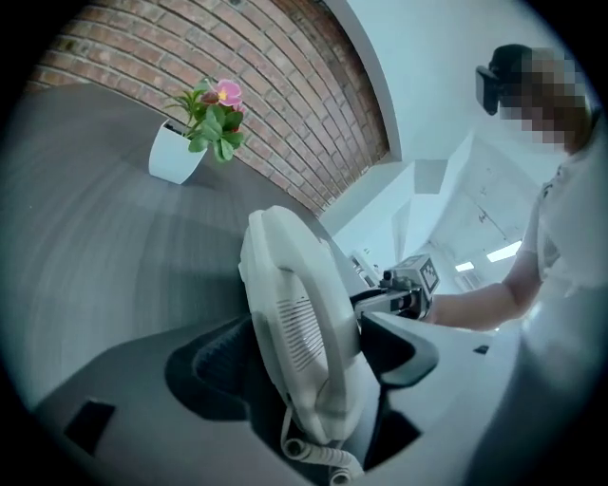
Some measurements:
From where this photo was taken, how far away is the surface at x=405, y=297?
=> 197 millimetres
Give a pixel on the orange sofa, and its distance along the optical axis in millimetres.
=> This photo doesn't show any orange sofa.
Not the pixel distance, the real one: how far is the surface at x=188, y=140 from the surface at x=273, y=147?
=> 505 millimetres
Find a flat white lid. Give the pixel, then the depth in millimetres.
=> I can't tell, because I don't see any flat white lid.
